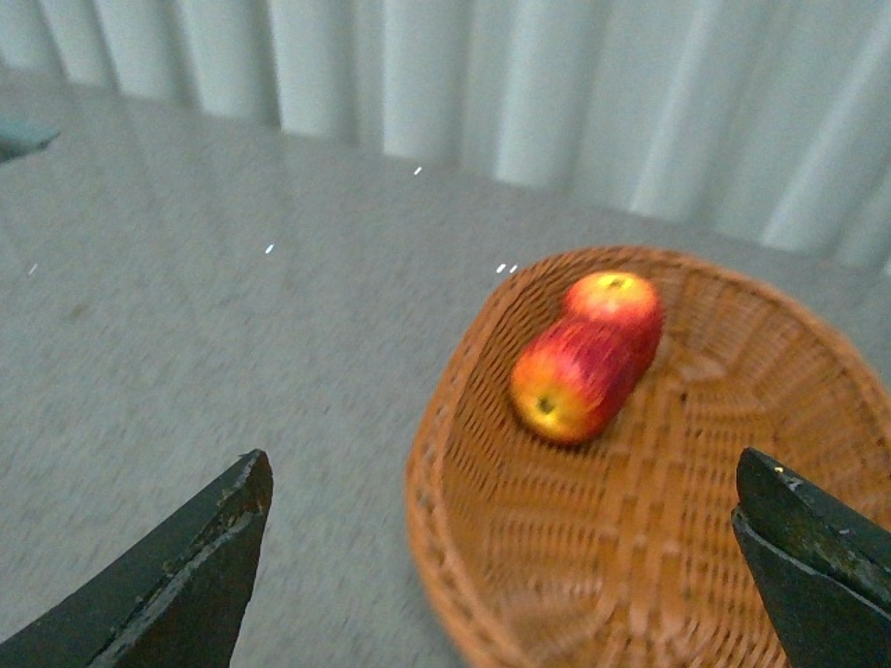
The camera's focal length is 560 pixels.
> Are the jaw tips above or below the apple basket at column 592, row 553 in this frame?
above
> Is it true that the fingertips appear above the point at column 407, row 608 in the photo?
yes
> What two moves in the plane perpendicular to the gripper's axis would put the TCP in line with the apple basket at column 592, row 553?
66 mm right, then 165 mm down
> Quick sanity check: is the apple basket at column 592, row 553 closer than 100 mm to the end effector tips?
no
